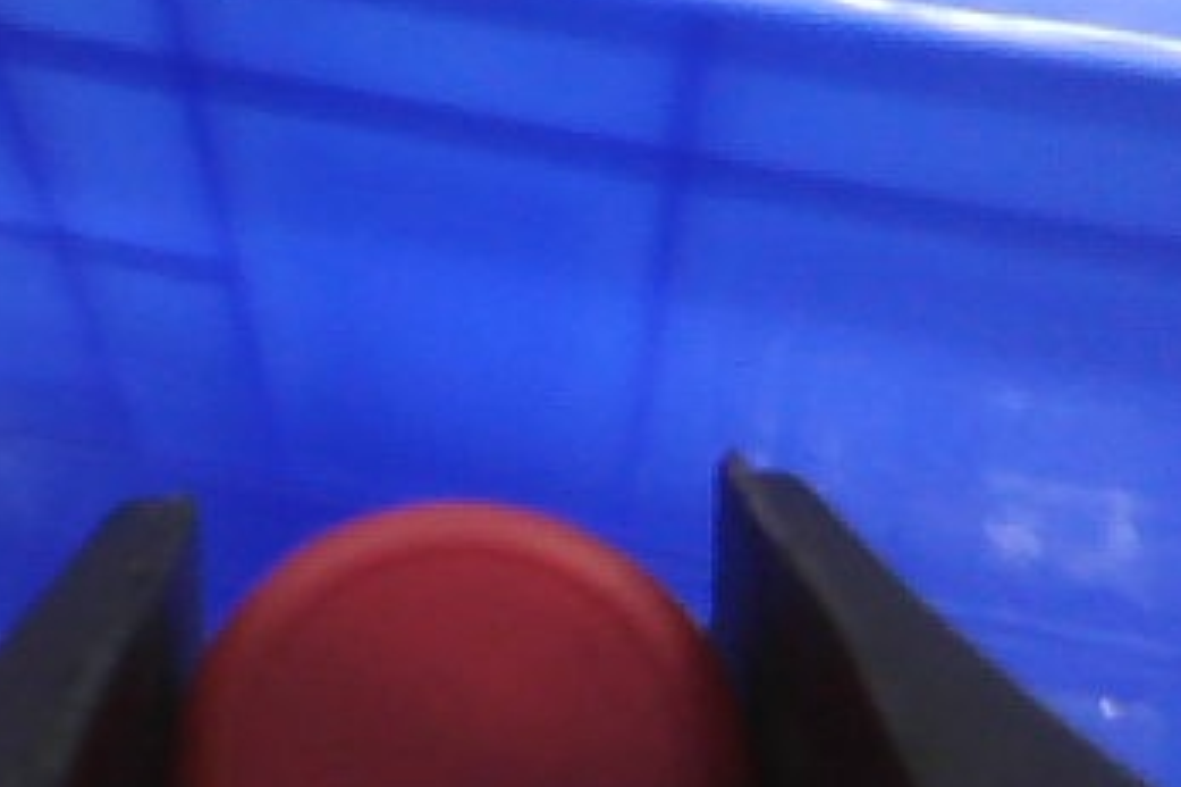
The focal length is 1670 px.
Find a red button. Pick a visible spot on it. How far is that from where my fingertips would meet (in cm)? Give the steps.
Where the fingertips would meet: at (468, 615), depth ≈ 11.7 cm
Red button: at (471, 775), depth ≈ 9.8 cm
Ahead = object depth − fingertip depth = 9.8 − 11.7 = -1.9 cm
Right of the fingertips ≈ 0.0 cm
Down from the fingertips ≈ 0.4 cm
Total distance = √(ahead² + right² + down²) = √((-1.9)² + 0.0² + 0.4²) = 1.9 cm
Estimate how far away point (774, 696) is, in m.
0.098
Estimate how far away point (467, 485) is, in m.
0.296
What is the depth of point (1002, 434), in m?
0.242
